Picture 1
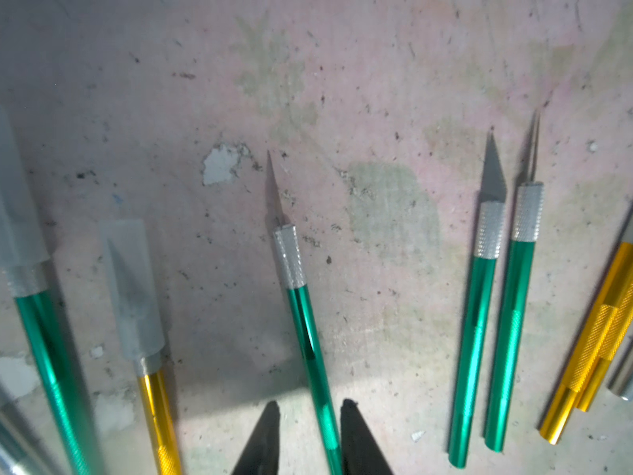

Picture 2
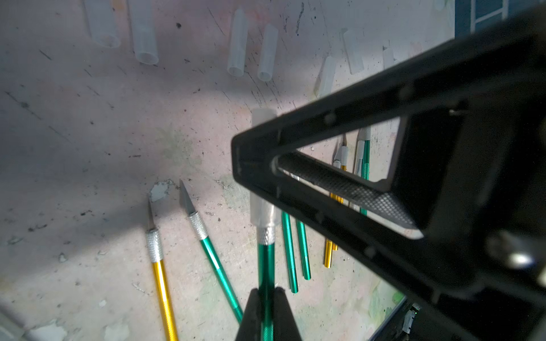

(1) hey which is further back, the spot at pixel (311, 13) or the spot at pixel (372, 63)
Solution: the spot at pixel (372, 63)
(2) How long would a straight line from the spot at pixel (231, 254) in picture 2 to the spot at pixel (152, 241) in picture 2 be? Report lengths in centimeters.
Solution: approximately 6.0 cm
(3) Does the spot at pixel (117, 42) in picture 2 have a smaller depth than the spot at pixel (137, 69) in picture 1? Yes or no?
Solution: no
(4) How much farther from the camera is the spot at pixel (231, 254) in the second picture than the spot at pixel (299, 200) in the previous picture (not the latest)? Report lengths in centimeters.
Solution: 7.0 cm
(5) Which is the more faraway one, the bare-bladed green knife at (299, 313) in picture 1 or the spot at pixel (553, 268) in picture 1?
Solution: the spot at pixel (553, 268) in picture 1
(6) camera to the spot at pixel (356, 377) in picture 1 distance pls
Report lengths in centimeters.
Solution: approximately 10.7 cm
